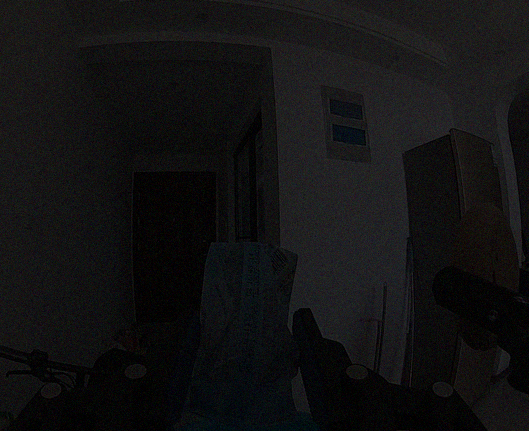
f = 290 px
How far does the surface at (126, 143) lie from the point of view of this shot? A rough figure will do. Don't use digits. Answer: Three hundred thirty centimetres
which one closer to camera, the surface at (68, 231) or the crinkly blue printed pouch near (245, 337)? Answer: The crinkly blue printed pouch near (245, 337)
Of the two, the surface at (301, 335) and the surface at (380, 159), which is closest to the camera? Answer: The surface at (301, 335)
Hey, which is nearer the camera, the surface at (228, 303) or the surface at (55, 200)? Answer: The surface at (228, 303)
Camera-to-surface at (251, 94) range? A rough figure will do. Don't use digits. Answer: Two hundred twenty-two centimetres
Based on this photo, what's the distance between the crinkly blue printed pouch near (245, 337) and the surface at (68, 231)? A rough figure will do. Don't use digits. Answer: One hundred eighty-six centimetres
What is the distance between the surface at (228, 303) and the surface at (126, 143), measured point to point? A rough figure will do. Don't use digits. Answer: Three hundred seventy-four centimetres
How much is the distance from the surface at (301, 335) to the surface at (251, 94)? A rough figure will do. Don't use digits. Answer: Two hundred thirty-five centimetres
